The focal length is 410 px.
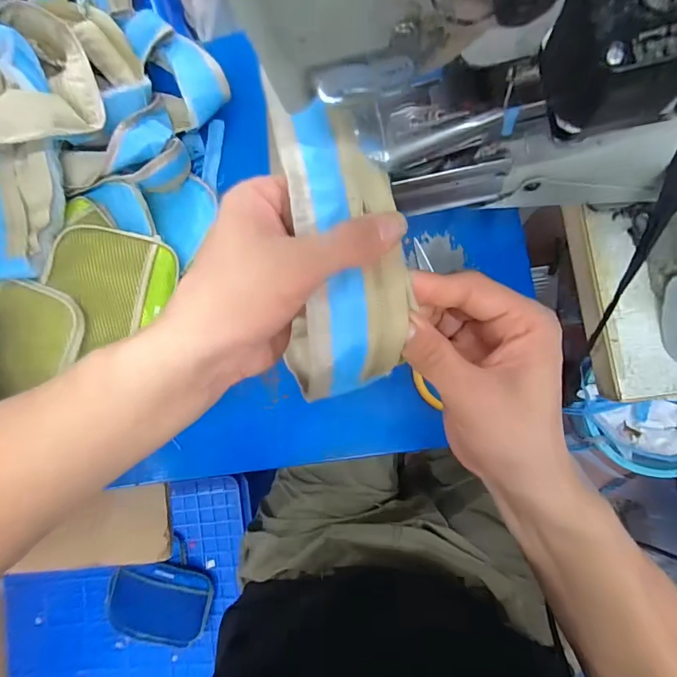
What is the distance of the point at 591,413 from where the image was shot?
0.827 meters

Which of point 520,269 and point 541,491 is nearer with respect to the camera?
point 541,491

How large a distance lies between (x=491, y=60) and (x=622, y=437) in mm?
920

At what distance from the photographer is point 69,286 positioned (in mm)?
452

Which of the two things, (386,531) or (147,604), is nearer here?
(386,531)

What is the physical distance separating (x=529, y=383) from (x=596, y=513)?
89mm

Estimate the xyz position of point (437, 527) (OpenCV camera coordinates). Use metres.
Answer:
(0.116, 0.220, 0.476)

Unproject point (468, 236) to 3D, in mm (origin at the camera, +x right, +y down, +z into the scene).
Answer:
(149, -116, 472)

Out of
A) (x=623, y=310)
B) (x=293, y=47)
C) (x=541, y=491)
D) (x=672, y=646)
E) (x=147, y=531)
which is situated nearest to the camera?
(x=293, y=47)

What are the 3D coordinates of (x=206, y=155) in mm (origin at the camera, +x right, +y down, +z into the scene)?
(-171, -236, 538)

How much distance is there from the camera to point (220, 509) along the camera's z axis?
2.709 feet

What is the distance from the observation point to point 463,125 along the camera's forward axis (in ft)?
0.654

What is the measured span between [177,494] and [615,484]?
1.046 meters

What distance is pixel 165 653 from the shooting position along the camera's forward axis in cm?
80.8

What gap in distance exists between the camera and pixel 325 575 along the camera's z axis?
457 mm

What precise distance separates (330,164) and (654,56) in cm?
14.0

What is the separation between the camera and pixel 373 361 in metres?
0.228

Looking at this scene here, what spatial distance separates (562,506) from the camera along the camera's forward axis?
0.220 m

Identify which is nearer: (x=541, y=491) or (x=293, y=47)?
(x=293, y=47)

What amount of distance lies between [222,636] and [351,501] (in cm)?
21.6

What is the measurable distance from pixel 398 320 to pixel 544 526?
14.6cm

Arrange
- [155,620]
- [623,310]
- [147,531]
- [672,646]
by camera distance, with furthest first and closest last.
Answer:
1. [155,620]
2. [147,531]
3. [623,310]
4. [672,646]

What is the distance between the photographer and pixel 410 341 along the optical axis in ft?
0.724
